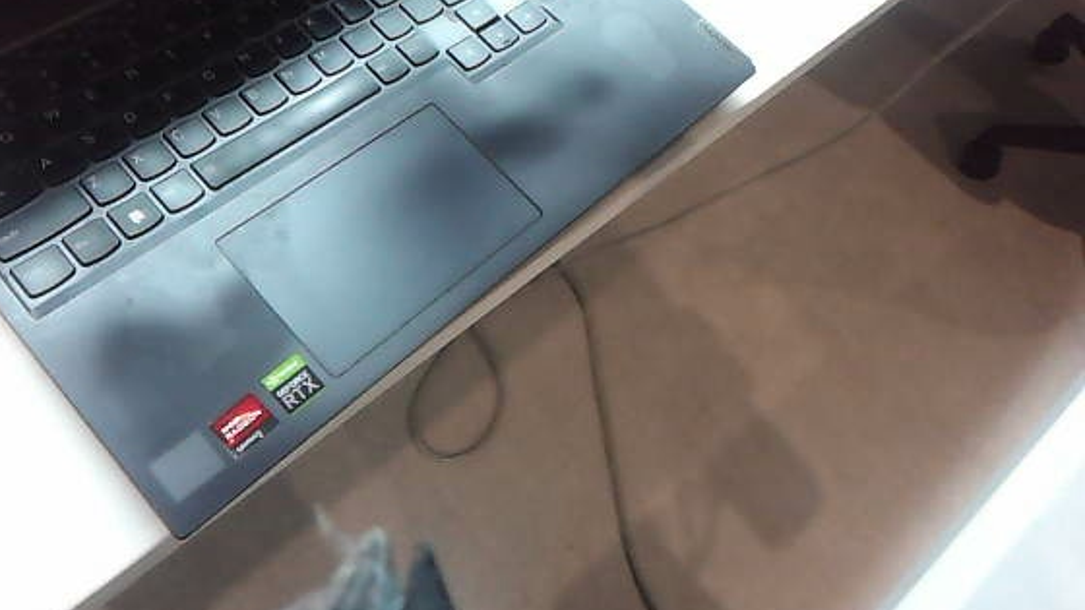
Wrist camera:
Question: Planning a pinch grasp: is the touchpad @ (378, 237) narrower than the 7 inches finger gap? Answer yes or no.
Answer: Yes.

Question: please estimate depth for the touchpad @ (378, 237)
Give it in inches.
Answer: Maybe 14.6 inches.

